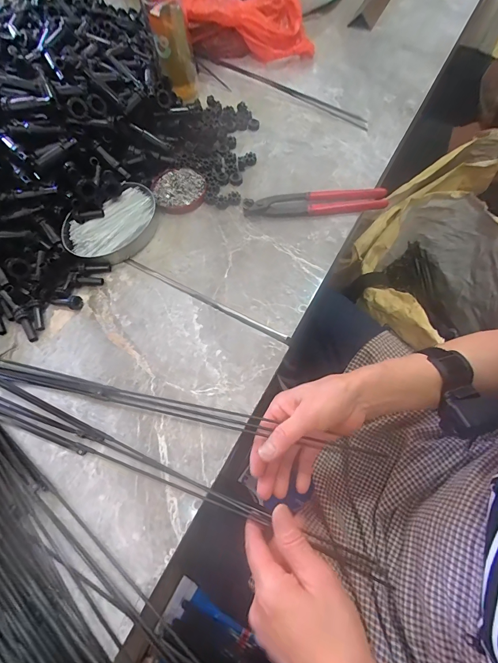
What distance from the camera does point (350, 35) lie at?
0.606m

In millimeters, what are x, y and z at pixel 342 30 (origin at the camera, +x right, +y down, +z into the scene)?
(184, -593, 619)

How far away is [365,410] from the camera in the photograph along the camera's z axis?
0.329 m

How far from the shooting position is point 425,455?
435 mm

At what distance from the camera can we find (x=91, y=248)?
16.89 inches

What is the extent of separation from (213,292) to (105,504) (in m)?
0.257

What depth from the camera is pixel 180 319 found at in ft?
1.308

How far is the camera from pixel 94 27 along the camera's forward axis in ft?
1.707

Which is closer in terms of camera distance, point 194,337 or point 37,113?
point 194,337

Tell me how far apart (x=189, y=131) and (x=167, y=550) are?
55.3 cm

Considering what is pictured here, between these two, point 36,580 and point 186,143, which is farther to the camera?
point 186,143

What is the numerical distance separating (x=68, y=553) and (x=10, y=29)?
2.472ft

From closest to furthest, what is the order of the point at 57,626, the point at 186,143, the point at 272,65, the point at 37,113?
the point at 57,626, the point at 37,113, the point at 186,143, the point at 272,65

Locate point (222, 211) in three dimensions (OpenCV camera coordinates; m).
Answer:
(-0.039, -0.175, 0.464)

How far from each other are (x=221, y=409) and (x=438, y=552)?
316mm

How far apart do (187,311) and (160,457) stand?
17.0cm

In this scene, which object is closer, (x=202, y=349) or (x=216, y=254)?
(x=202, y=349)

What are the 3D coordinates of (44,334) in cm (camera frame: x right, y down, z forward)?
(-25.2, 0.4, 39.6)

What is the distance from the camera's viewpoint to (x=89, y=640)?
0.908 ft

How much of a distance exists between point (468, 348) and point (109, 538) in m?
0.415

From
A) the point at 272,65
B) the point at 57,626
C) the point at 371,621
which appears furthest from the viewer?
the point at 272,65

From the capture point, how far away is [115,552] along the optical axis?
30.2cm

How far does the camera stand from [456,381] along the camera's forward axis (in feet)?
1.092
